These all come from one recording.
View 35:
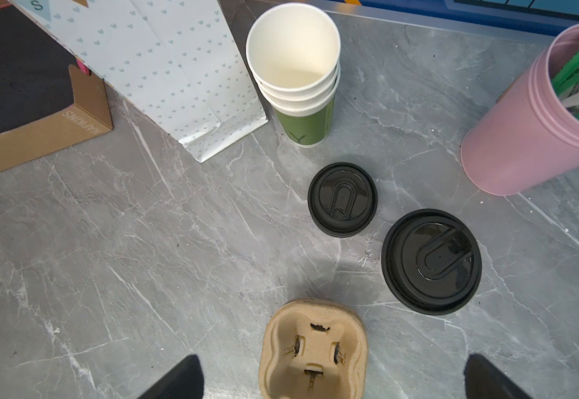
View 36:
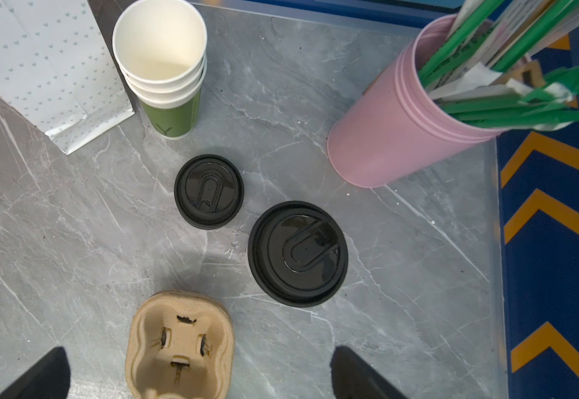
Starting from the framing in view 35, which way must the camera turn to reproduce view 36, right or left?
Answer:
right
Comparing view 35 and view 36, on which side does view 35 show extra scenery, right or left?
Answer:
left
